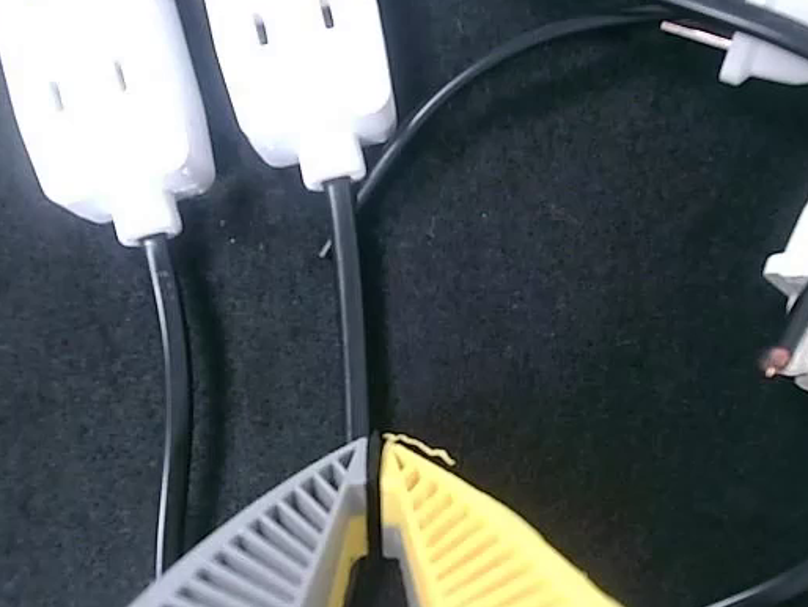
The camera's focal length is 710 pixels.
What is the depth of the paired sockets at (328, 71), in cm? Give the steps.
True size ≈ 2.9 cm
Edges: (227, 92), (388, 60)
Apparent size = √((388 − 227)² + (92 − 60)²) = 164 px
Distance = focal length × true size / apparent size = 710 × 2.9 / 164 = 12.6 cm
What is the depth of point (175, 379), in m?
0.134
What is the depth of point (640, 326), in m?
0.136
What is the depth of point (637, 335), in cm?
13.6
